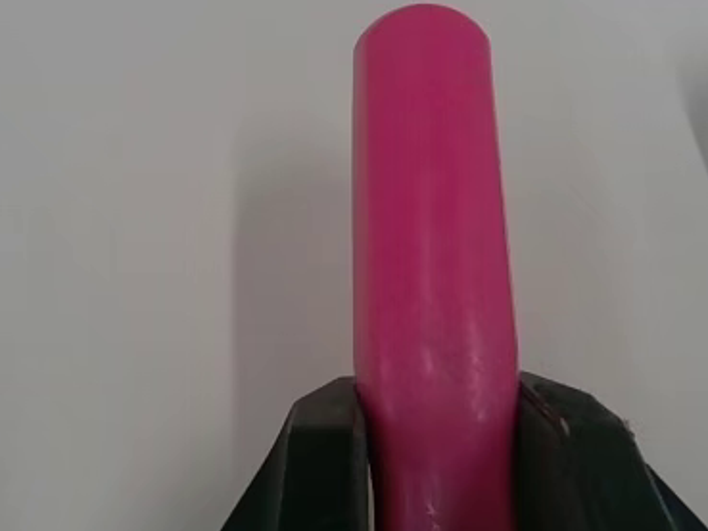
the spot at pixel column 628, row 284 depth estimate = 13.6 cm
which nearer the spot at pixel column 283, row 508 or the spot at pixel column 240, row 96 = the spot at pixel column 283, row 508
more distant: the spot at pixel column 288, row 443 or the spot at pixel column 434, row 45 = the spot at pixel column 434, row 45
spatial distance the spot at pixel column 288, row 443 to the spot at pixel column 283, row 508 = 1.1 cm
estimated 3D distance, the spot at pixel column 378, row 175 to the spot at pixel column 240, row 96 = 5.6 cm
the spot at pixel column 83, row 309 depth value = 11.7 cm
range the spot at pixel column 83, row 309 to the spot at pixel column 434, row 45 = 6.5 cm
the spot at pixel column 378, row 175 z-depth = 9.9 cm
